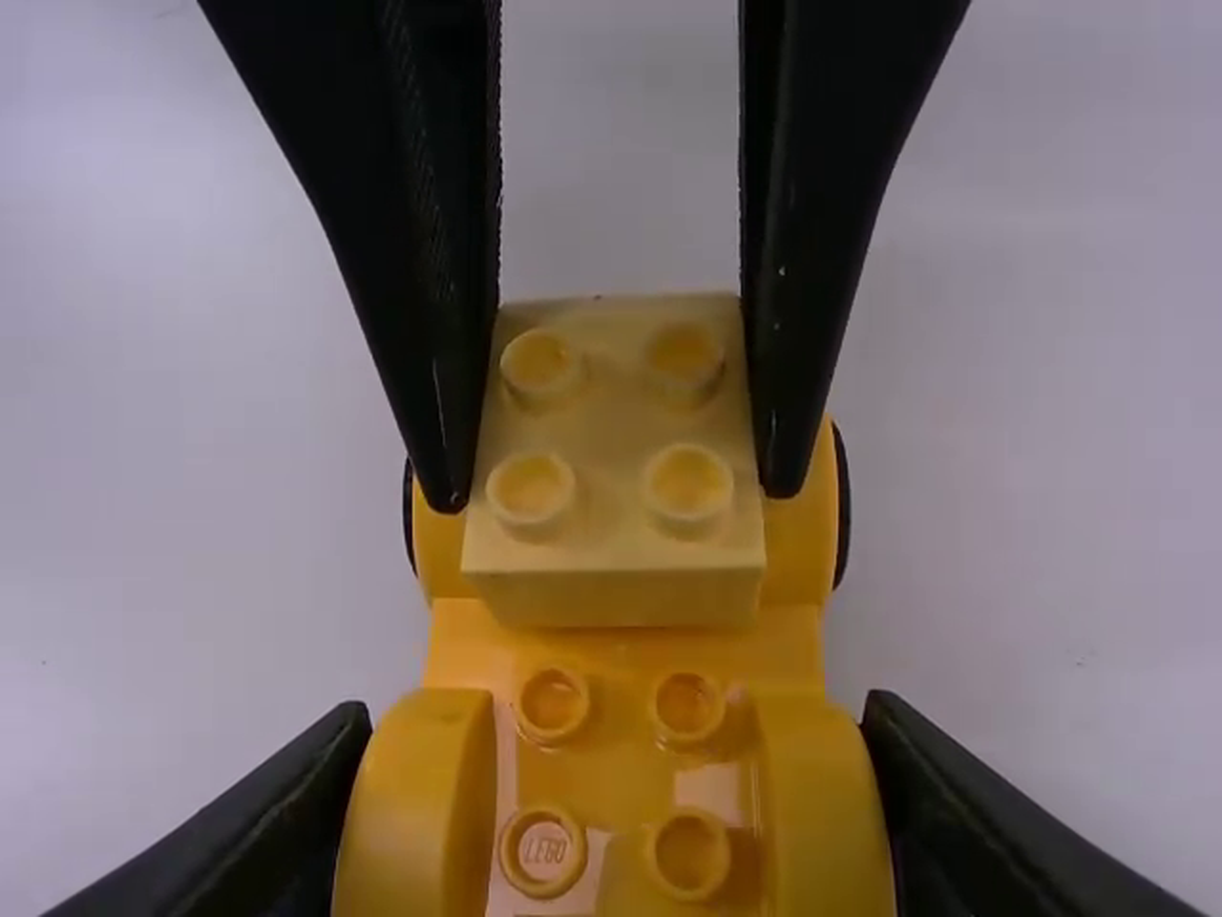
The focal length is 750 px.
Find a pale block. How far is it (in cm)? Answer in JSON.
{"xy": [611, 469], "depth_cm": 8.9}
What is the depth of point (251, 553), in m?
0.127
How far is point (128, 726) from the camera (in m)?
0.113
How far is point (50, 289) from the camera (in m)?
0.164
